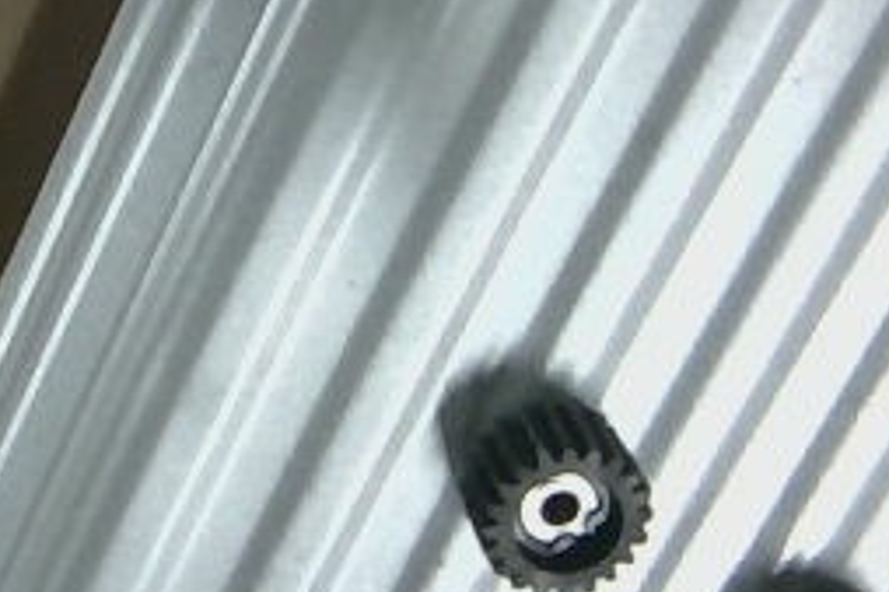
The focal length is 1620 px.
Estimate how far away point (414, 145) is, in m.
0.196
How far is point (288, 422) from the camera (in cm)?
20.5
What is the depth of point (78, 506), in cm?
20.8
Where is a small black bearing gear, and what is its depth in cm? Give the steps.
Location: (551, 485)
Endpoints: (502, 414), (604, 577)
Apparent span = √((604 - 502)² + (577 - 414)²) = 192 px
Physical span ≈ 2.3 cm
Depth = focal length × physical span / apparent span = 1620 × 2.3 / 192 = 19.4 cm
